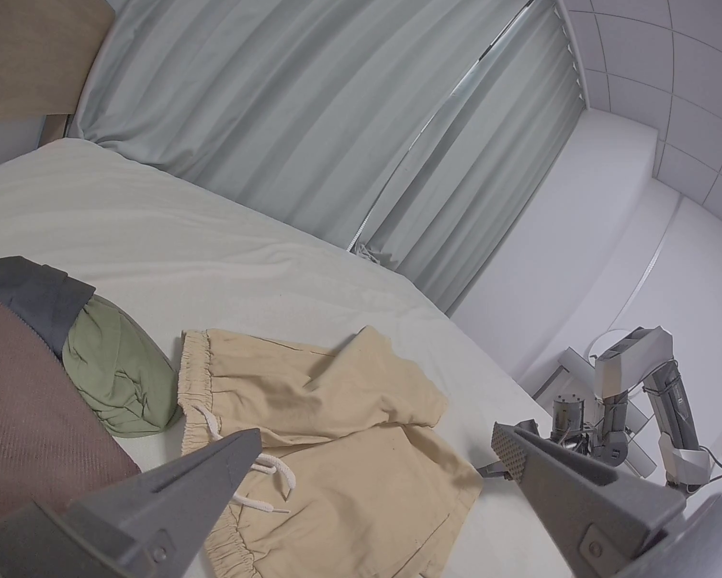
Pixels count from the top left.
The distance between the lens and the spot at pixel (243, 199) is 1021 millimetres.
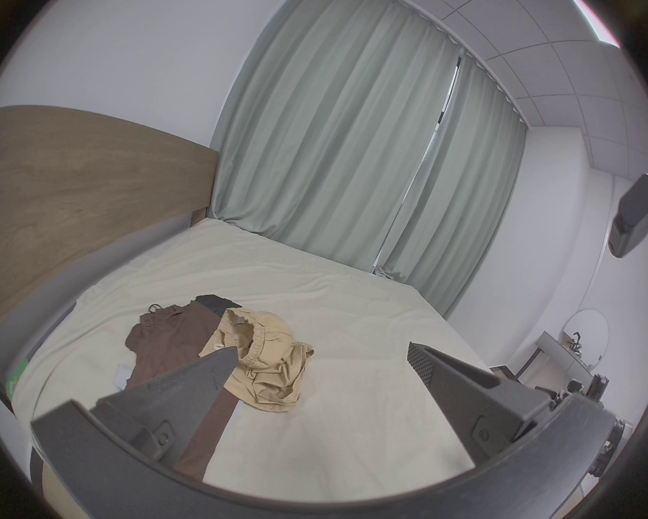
The distance between the lens and the spot at pixel (331, 378) is 484 millimetres.
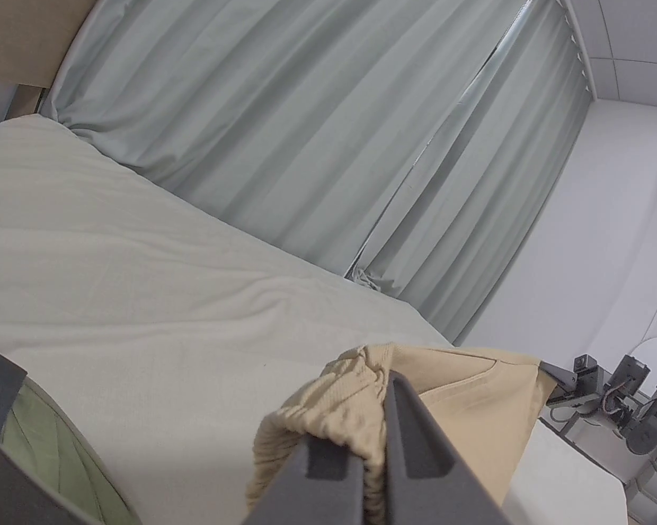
The distance between the lens and the spot at pixel (564, 182) is 1758 millimetres.
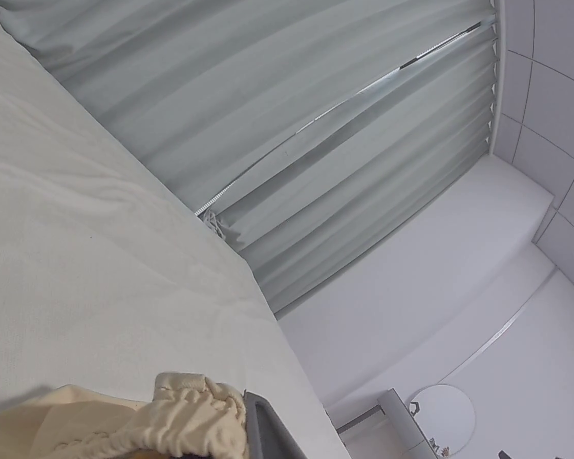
The distance between the lens and the spot at pixel (335, 208) is 1800 millimetres.
